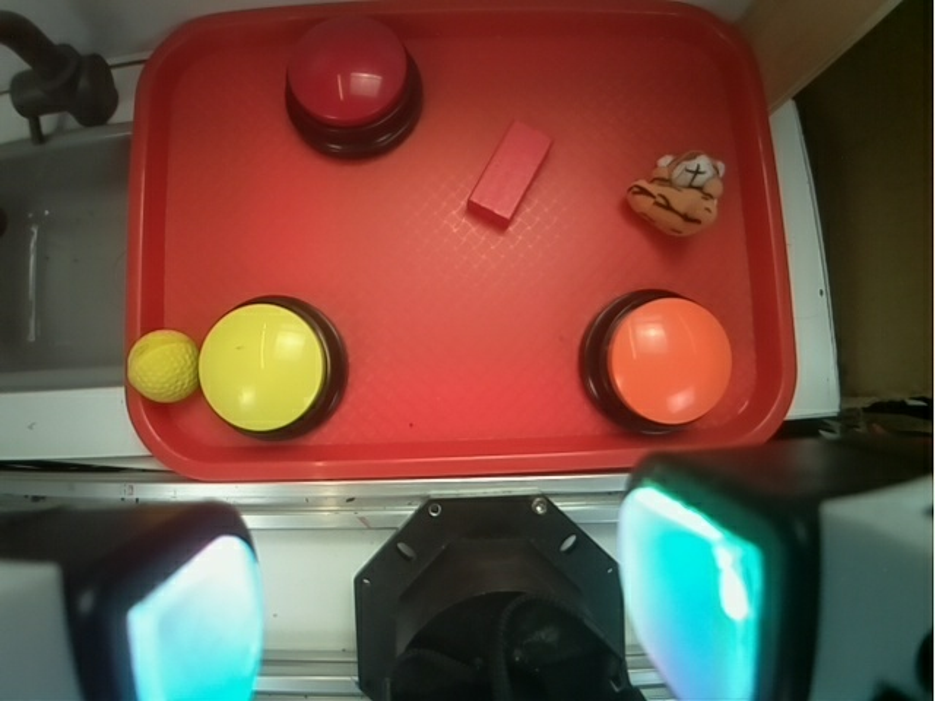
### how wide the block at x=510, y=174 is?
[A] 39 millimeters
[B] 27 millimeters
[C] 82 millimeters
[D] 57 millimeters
[B] 27 millimeters

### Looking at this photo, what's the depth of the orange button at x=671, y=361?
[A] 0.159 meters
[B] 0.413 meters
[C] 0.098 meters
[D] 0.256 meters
[D] 0.256 meters

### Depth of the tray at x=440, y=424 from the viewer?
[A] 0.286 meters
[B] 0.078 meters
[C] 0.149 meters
[A] 0.286 meters

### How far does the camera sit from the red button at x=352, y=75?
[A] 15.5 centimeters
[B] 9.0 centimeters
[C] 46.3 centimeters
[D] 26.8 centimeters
[D] 26.8 centimeters

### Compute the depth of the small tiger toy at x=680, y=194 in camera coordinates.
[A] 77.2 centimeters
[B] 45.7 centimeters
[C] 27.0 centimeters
[C] 27.0 centimeters

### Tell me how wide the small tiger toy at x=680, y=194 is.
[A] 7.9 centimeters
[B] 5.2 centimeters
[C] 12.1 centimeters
[B] 5.2 centimeters

